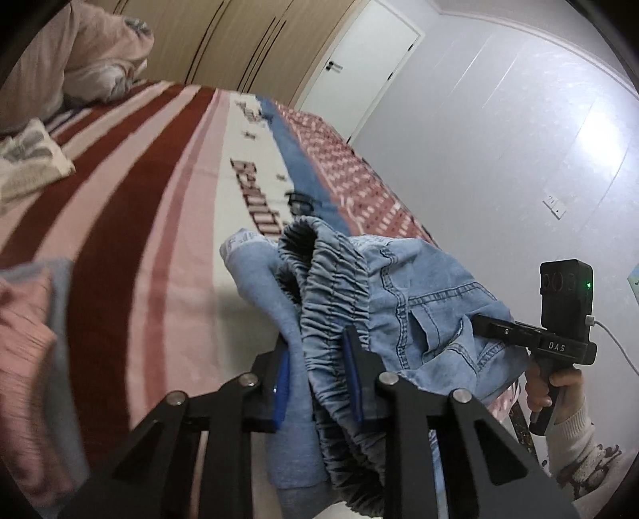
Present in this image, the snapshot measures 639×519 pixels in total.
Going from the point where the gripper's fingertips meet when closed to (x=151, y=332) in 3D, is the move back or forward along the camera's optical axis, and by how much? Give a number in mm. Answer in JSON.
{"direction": "forward", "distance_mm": 23}

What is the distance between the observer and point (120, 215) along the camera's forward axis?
20.7cm

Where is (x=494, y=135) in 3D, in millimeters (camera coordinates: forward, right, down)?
(1290, 1339, -1016)

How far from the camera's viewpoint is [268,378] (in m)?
0.08

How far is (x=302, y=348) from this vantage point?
0.11m

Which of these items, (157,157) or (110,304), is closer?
(110,304)

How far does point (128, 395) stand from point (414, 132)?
253.4 centimetres

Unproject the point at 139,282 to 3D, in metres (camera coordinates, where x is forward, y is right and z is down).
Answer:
(0.175, -0.157, 0.012)

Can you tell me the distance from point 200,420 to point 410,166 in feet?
7.79

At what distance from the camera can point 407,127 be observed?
2018 millimetres

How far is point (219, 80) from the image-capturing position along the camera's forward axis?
129.6 cm

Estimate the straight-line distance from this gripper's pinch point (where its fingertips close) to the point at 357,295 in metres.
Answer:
0.03

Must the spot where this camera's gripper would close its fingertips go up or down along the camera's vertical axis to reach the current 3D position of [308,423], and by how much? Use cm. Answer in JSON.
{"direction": "down", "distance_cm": 3.3}

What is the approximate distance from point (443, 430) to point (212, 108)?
86.5cm

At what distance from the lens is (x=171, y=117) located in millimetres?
451

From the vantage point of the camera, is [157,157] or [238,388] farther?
[157,157]

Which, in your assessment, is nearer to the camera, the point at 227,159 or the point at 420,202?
the point at 227,159

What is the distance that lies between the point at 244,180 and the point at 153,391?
1.124ft

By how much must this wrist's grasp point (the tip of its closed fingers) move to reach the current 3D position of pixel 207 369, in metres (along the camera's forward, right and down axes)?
(0.030, -0.084, 0.041)

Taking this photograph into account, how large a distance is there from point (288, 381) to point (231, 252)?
3.68 inches

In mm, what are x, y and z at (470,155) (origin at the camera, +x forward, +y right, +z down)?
(1494, 1192, -890)

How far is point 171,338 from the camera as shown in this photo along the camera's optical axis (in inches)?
6.32

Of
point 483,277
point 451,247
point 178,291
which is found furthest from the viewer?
point 451,247

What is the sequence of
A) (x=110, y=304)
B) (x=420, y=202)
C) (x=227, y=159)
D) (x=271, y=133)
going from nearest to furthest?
1. (x=110, y=304)
2. (x=227, y=159)
3. (x=271, y=133)
4. (x=420, y=202)

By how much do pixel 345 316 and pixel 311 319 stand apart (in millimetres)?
18

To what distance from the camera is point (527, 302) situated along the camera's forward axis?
3.730ft

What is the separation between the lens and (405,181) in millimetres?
2077
